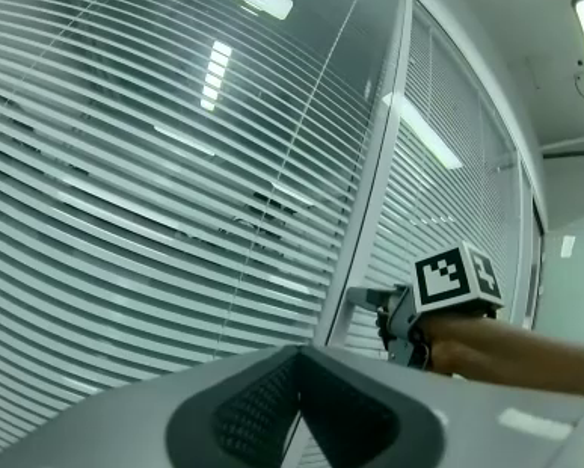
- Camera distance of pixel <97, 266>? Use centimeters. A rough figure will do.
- roughly 23 centimeters
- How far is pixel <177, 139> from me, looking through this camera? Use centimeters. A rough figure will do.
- roughly 28 centimeters
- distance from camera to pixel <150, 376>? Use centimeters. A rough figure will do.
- roughly 24 centimeters
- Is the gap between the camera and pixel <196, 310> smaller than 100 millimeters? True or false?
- false
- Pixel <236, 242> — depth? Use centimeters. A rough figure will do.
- roughly 31 centimeters
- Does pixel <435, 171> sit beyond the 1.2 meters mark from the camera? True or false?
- false
